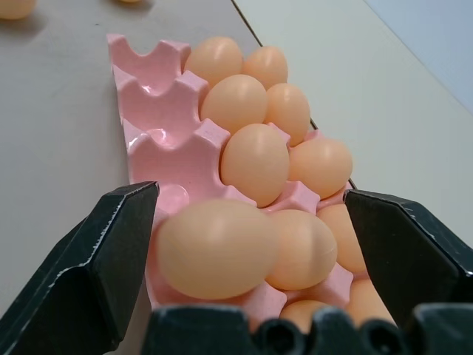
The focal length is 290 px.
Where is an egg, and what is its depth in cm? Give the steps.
Position in the image: (255, 157)
Edges: (228, 142), (285, 180)
Size in pixels = sqrt((285 - 228)**2 + (180 - 142)**2) = 69 px
True size ~ 3.7 cm
Depth = focal length * true size / size in pixels = 290 * 3.7 / 69 = 15.6 cm
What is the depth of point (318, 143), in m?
0.183
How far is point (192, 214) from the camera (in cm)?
11.9
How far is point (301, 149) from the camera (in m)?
0.181
